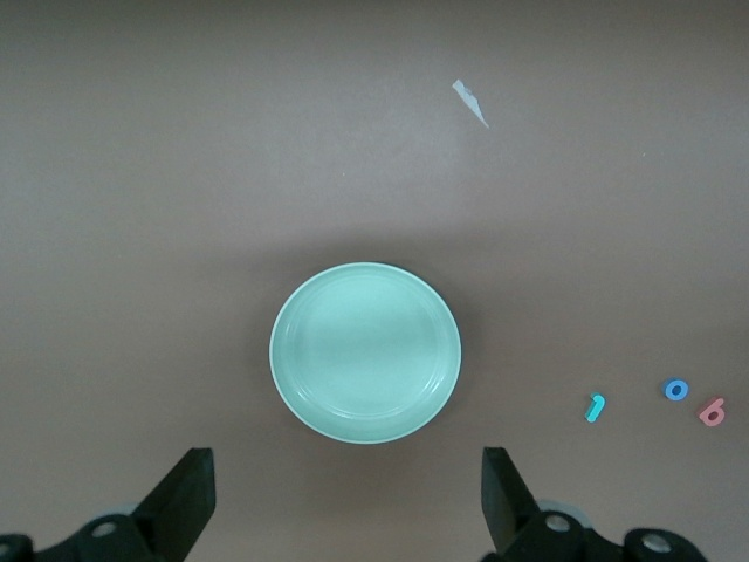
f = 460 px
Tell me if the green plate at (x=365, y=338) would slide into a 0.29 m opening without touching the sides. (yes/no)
Yes
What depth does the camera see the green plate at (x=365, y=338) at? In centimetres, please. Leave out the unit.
49.0
